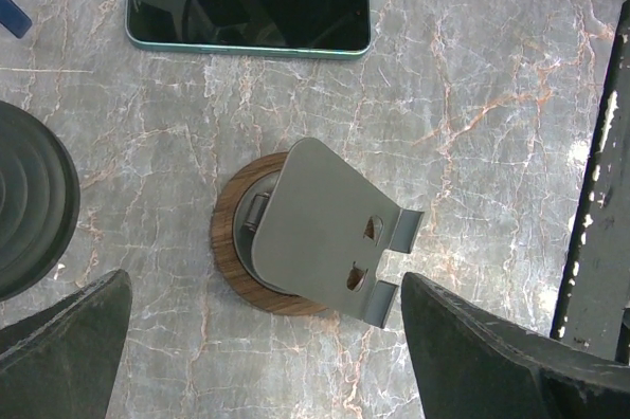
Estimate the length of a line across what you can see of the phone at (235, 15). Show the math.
Physical span ≈ 14.5 cm
Edges: (127, 15), (369, 15)
Span in pixels = 369 − 127 = 242 px
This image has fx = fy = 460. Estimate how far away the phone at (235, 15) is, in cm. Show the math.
Depth = focal length × physical span ÷ span in pixels = 460 × 14.5 ÷ 242 = 27.6 cm
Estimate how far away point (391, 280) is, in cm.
27.1
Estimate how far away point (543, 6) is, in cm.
31.2
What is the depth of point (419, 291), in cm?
13.1
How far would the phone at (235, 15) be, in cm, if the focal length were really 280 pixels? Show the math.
Depth = focal length × physical span ÷ span in pixels = 280 × 14.5 ÷ 242 = 16.8 cm
